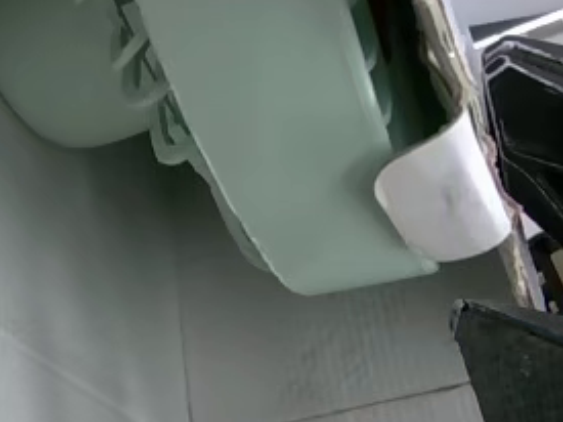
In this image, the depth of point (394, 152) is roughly 10.3 cm.
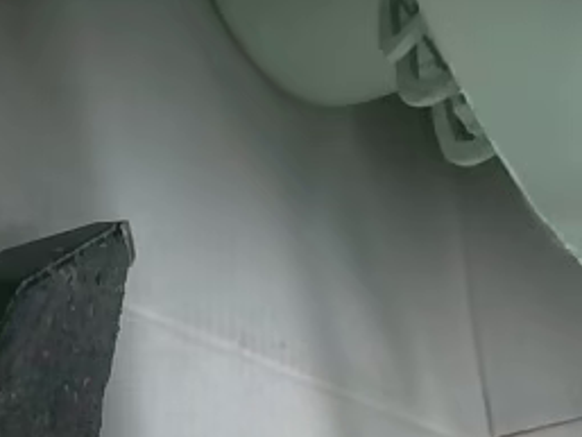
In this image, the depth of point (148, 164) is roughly 12.3 cm.
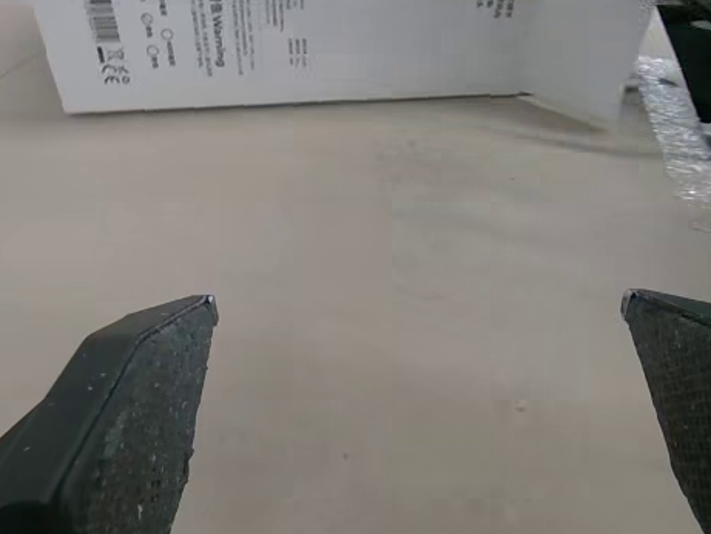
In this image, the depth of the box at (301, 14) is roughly 30.0 cm.
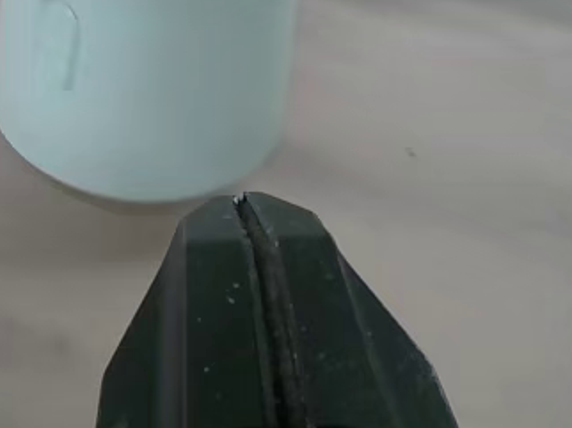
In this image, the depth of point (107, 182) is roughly 18.6 cm.
